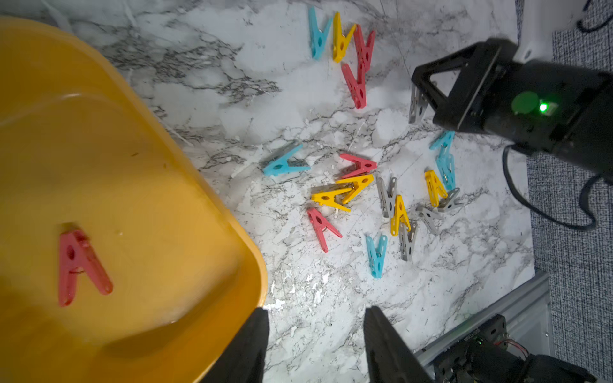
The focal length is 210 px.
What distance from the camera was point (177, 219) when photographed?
0.200m

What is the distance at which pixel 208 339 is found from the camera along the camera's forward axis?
18.2 centimetres

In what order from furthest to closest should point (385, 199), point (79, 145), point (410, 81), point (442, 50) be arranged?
point (442, 50)
point (410, 81)
point (385, 199)
point (79, 145)

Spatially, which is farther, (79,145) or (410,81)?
(410,81)

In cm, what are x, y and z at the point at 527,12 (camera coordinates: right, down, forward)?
(15.3, -12.1, 15.1)

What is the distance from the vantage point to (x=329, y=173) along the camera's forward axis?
27.0 cm

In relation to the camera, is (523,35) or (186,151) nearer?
(523,35)

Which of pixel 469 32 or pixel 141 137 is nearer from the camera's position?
pixel 141 137

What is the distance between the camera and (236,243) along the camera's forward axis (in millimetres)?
221

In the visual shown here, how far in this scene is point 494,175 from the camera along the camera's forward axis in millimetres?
416

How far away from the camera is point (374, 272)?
0.959 feet

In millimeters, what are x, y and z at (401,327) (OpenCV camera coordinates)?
(135, 187, 321)

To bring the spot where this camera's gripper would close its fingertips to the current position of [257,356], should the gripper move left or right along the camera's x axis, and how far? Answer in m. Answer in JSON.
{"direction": "left", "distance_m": 0.020}

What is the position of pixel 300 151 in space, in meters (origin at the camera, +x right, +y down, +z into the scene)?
(-0.014, -0.048, 0.254)

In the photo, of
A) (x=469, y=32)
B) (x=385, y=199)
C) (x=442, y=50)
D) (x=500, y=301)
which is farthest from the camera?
(x=500, y=301)

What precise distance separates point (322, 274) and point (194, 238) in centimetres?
15.0

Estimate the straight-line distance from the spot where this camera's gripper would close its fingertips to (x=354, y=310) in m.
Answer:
0.221

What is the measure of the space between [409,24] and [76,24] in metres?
0.386

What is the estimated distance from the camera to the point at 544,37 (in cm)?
14.9

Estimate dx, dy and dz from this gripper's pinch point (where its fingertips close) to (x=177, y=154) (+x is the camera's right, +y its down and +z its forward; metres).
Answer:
(-0.094, -0.077, 0.053)

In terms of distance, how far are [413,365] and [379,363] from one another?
0.016 meters

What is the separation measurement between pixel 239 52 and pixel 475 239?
46.5 centimetres

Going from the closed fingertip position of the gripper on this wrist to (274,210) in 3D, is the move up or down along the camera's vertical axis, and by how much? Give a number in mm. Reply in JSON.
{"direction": "up", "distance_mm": 34}

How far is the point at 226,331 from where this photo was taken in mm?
176

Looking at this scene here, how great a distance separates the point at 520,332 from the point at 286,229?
1.840 feet

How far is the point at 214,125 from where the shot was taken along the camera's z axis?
0.706 ft

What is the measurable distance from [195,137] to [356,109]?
196 mm
